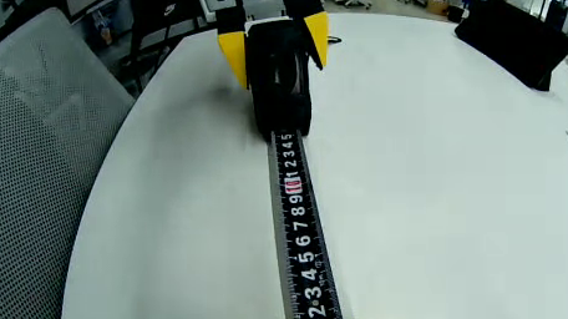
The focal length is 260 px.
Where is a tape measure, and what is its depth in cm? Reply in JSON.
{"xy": [310, 280], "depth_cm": 12.9}
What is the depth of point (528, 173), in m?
0.191
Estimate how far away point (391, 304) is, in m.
0.133
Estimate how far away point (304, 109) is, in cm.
19.1
